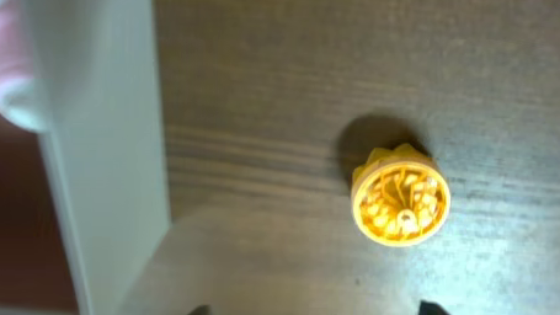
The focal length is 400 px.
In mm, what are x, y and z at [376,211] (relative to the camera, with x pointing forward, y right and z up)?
(206, 51, -28)

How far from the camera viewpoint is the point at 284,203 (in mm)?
239

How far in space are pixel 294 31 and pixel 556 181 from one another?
168 millimetres

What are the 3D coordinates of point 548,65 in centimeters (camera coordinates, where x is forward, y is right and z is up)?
(19.2, 13.4, 4.6)

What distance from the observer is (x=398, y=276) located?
251 mm

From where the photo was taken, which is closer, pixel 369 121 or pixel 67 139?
pixel 67 139

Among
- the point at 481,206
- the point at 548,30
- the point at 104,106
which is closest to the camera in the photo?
the point at 104,106

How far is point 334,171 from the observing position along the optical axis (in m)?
0.23

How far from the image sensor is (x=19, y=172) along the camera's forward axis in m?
0.25

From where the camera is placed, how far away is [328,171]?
22.7cm

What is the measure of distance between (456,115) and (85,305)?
0.20 metres

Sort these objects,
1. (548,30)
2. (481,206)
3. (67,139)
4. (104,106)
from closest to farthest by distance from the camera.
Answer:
(67,139) < (104,106) < (548,30) < (481,206)

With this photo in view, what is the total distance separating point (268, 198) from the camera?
23.8 cm

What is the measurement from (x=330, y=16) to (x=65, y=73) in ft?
0.39

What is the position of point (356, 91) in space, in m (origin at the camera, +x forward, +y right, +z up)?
(0.208, 0.040, 0.034)

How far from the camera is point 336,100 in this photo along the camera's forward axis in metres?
0.21

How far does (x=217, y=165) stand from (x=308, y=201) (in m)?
0.06

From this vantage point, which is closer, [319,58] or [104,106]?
[104,106]

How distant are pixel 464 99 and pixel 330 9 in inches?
3.26

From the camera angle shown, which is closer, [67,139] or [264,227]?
[67,139]

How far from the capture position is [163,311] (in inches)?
11.18

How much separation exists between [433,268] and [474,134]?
0.09 metres

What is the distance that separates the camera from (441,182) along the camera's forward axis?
0.20m
